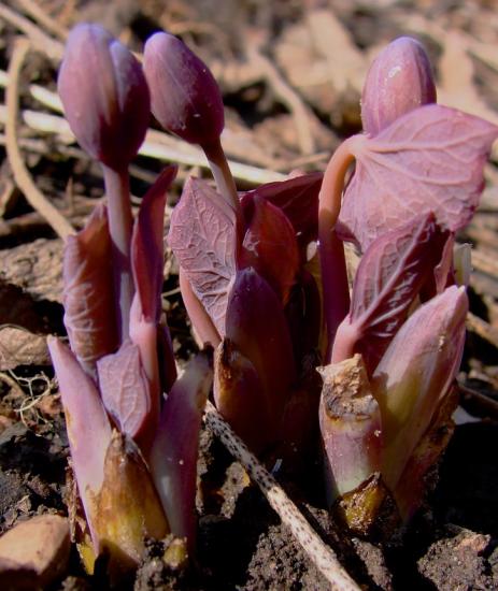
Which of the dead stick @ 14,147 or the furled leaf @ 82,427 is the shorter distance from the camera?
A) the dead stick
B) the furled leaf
B) the furled leaf
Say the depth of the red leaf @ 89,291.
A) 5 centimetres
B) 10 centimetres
B) 10 centimetres
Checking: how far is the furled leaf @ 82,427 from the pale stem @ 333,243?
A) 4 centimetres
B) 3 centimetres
B) 3 centimetres
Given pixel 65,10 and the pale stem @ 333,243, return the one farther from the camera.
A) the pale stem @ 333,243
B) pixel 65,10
B) pixel 65,10
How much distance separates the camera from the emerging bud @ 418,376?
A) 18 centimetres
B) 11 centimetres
B) 11 centimetres
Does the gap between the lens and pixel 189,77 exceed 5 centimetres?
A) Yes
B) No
A) Yes
